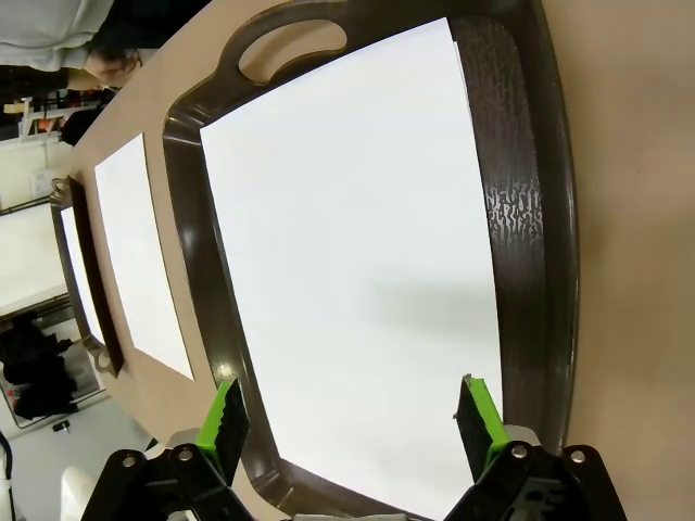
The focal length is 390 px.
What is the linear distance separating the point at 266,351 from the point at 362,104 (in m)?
0.202

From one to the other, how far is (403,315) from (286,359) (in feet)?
0.394

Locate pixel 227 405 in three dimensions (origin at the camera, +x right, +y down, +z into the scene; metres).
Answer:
(-0.040, 0.044, 0.121)

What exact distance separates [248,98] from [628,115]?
8.84 inches

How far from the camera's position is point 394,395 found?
0.231 metres

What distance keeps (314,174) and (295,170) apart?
1.6cm

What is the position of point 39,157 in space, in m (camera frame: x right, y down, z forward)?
(-3.199, -1.195, 3.034)

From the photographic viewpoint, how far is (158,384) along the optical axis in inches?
21.55

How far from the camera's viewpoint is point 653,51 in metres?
0.105

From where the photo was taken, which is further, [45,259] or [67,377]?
[67,377]

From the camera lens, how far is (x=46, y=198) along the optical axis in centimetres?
307.1

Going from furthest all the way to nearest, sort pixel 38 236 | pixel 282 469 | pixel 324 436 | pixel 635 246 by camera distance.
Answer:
pixel 38 236 → pixel 282 469 → pixel 324 436 → pixel 635 246

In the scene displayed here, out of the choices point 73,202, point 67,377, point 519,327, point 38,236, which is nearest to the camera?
point 519,327

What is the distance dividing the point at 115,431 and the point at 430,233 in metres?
5.087

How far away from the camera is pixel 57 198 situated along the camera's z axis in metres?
0.706

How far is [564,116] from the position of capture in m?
0.117

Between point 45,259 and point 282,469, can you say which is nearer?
point 282,469

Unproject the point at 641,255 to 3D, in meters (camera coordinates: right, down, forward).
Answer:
(0.122, -0.007, 0.132)

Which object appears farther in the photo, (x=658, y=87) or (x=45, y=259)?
(x=45, y=259)

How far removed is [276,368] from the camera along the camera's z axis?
30.3 cm

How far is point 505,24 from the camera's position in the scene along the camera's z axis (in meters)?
0.134

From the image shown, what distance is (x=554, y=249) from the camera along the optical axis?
14.8 centimetres

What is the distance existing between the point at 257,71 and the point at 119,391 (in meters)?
0.833
